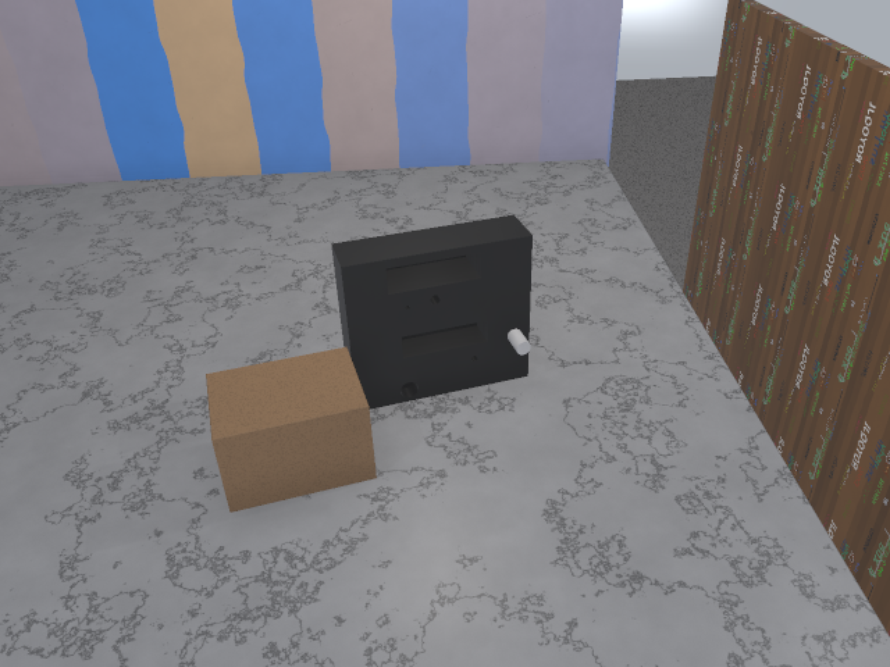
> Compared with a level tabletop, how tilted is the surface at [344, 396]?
0 deg.
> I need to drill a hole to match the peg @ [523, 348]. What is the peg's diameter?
1.6 centimeters.
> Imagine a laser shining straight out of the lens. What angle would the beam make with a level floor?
33 deg.
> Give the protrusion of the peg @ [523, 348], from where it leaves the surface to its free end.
2.6 centimeters.
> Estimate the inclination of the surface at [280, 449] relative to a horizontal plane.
90 deg.
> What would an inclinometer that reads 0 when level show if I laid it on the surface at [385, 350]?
90 deg.
